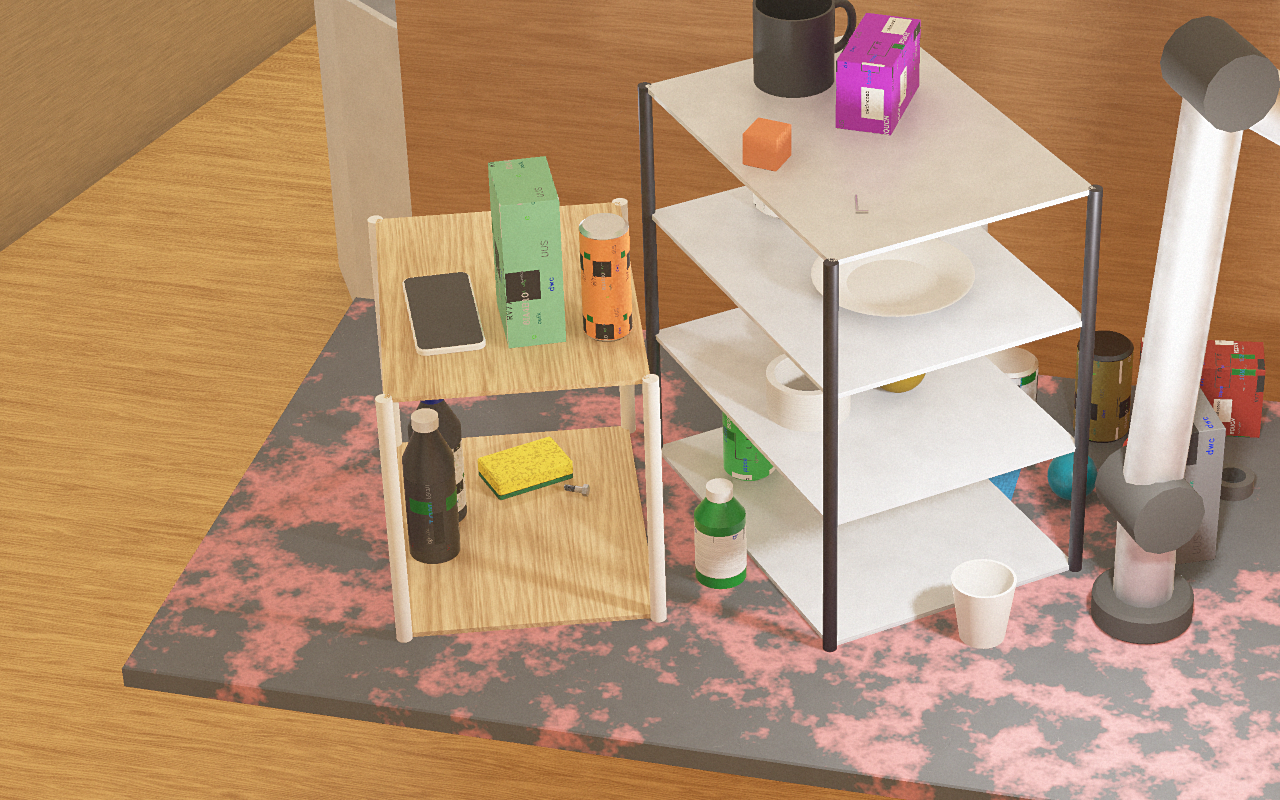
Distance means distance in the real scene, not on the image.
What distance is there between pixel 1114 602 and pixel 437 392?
77.5 centimetres

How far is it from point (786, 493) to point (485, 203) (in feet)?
2.62

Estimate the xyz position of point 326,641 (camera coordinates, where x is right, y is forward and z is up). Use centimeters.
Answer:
(-34.5, 356.0, -26.6)

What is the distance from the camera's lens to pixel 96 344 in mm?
5573

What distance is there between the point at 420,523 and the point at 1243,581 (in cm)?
92.3

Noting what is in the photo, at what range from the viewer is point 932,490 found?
136.86 inches

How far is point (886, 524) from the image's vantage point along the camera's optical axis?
12.149 ft

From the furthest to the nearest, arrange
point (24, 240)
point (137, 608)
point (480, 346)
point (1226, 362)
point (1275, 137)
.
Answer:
point (24, 240) > point (137, 608) > point (1226, 362) > point (480, 346) > point (1275, 137)

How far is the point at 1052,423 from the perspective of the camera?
11.735ft

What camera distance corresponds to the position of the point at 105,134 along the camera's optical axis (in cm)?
603.8

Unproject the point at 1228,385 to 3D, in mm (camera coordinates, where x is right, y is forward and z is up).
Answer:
(692, 3801, 17)

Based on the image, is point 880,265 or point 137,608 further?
point 137,608

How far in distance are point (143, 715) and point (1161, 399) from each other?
1.91 m

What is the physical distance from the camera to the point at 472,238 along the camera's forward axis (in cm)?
365.9

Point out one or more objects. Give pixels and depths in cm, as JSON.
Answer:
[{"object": "mug", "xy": [797, 45], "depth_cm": 351.3}, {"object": "can", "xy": [605, 277], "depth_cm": 341.8}]

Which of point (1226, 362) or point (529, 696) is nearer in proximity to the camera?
point (529, 696)

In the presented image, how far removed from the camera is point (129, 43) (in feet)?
19.79

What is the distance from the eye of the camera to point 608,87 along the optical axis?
4.21 metres
